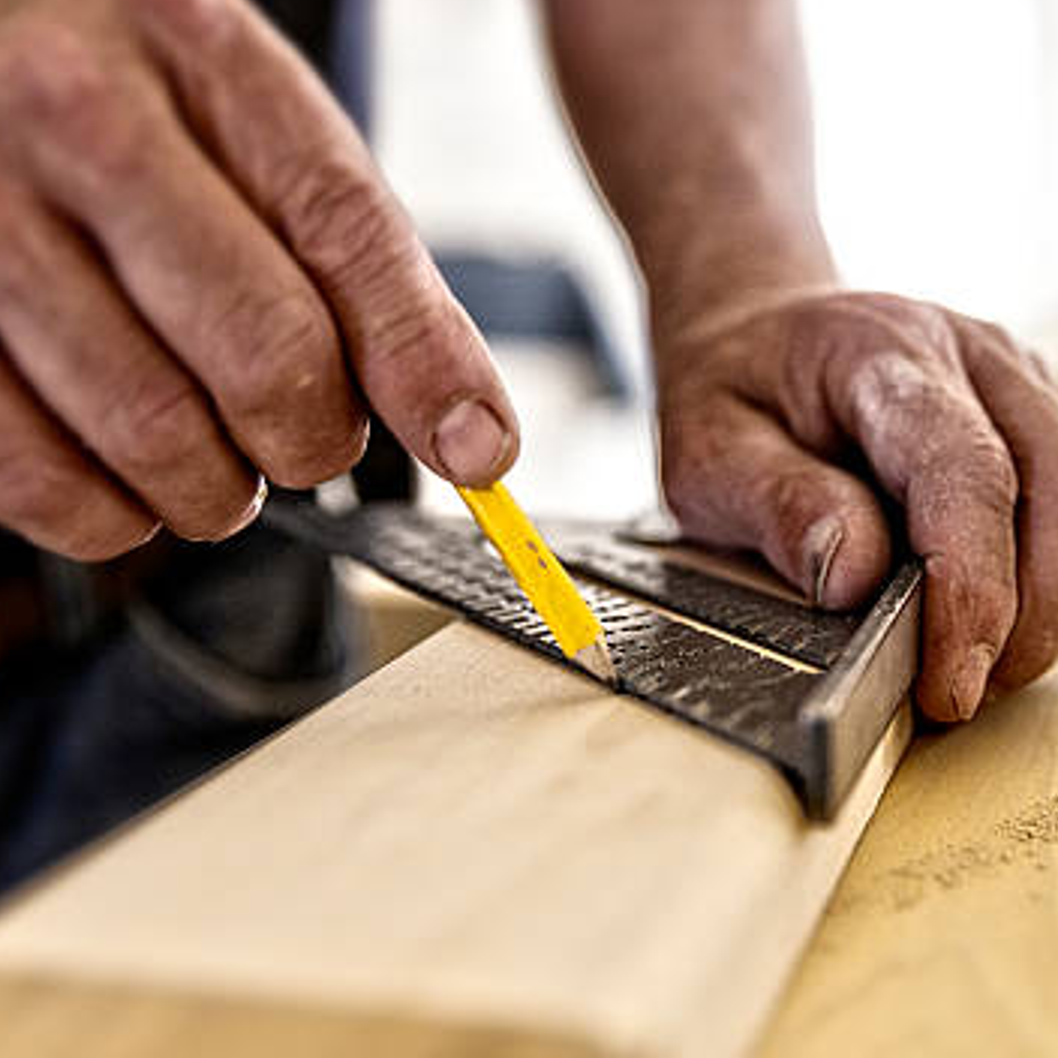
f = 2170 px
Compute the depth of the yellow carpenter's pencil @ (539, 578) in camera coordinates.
15.3 inches
